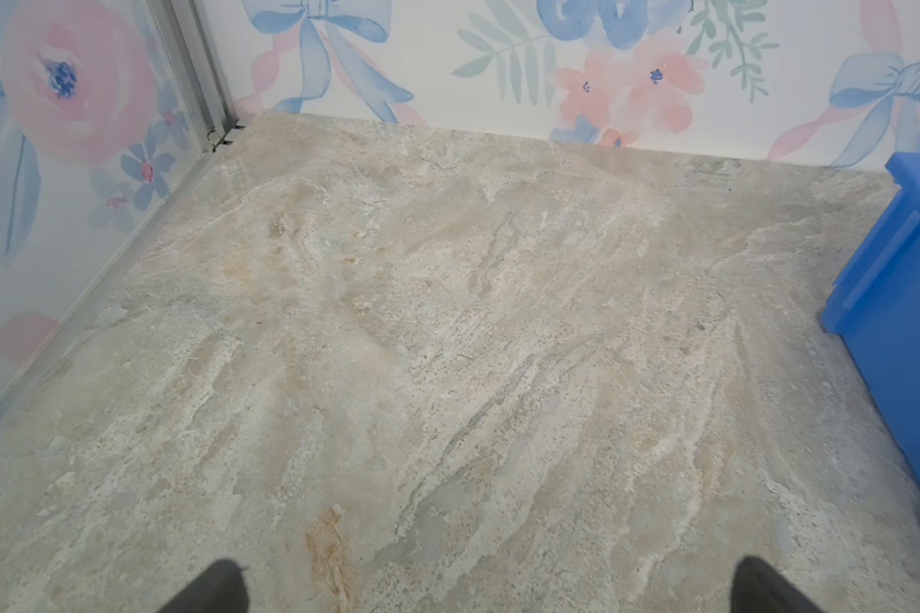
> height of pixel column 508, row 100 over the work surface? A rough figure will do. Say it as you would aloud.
One inch
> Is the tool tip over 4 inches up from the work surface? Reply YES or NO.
YES
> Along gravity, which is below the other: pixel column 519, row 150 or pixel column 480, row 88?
Pixel column 519, row 150
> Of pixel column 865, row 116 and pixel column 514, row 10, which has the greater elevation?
Pixel column 514, row 10
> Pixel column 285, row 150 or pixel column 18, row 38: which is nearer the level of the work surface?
Pixel column 285, row 150
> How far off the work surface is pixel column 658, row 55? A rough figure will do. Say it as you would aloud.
Three inches
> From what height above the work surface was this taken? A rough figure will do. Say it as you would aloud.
Ten inches
